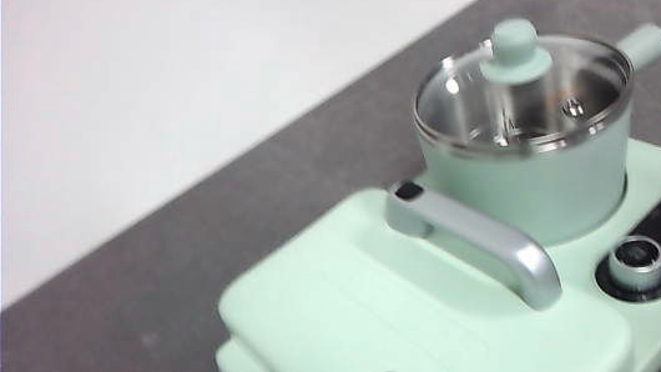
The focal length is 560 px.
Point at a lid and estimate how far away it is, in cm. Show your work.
Pixel: (528, 93)
Edge pixels: (427, 79), (628, 97)
Apparent size = √((628 − 427)² + (97 − 79)²) = 202 px
Actual size ≈ 15.2 cm
Distance from the camera = focal length × actual size ÷ apparent size = 560 × 15.2 ÷ 202 = 42.1 cm
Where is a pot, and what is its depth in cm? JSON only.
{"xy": [550, 151], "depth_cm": 36.1}
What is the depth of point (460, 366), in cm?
32.5
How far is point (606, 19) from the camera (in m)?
0.77
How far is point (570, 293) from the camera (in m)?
0.34
